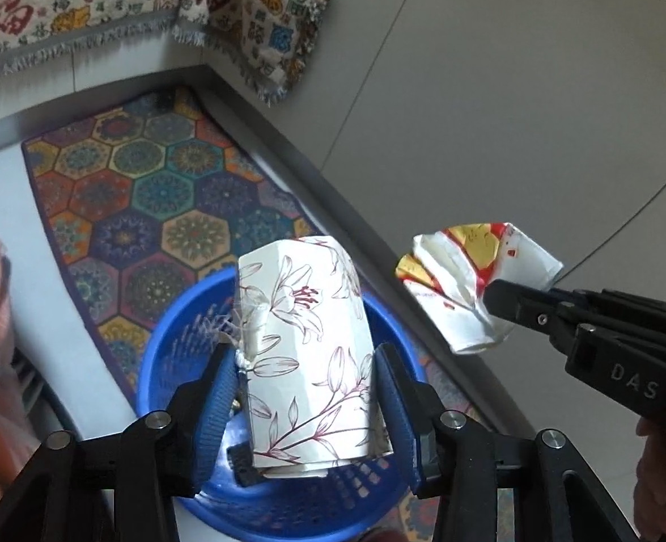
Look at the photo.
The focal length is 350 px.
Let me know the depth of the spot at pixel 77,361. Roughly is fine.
About 16 inches.
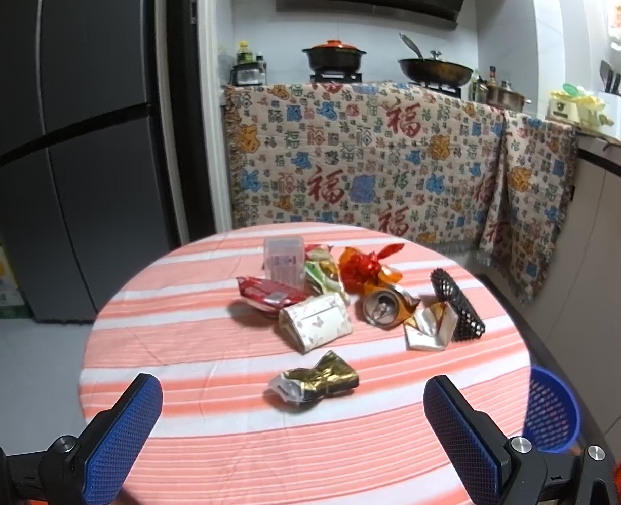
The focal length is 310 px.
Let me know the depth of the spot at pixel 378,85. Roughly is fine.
About 34 inches.
